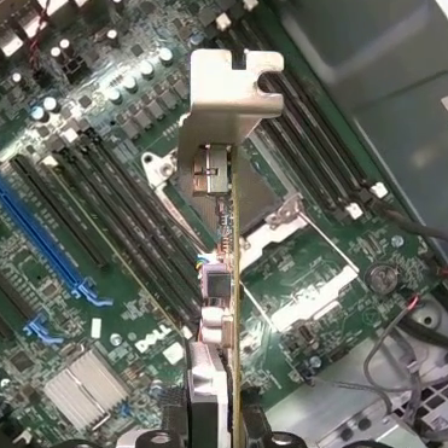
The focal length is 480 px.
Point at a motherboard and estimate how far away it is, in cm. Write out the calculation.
Position in the image: (35, 248)
Endpoints: (3, 63), (274, 403)
Apparent size = sqrt((274 - 3)^2 + (403 - 63)^2) = 435 px
Actual size: about 29.2 cm
Distance = focal length * actual size / apparent size = 480 * 29.2 / 435 = 32.2 cm
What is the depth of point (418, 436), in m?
0.283
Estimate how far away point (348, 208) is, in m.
0.307
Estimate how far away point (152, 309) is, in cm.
32.7
